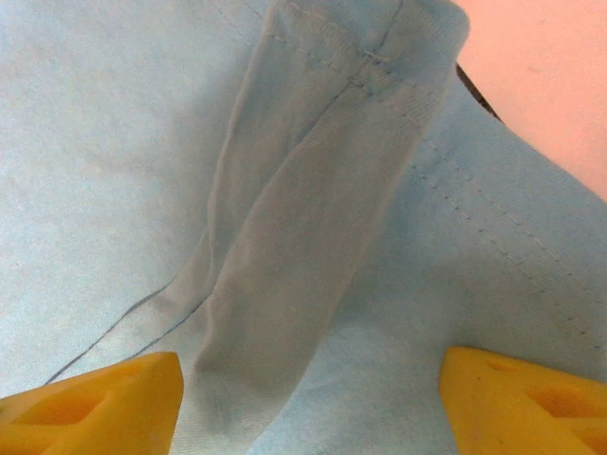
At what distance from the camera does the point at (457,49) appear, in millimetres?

About 88mm from the camera.

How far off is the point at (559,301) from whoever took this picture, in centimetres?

Close to 8.2cm.

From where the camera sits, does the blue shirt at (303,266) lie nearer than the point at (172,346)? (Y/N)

Y

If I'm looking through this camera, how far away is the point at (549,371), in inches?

I'd say 3.0in.

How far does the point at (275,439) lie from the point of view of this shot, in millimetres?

It's roughly 107mm from the lens.

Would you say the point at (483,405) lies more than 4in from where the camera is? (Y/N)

N

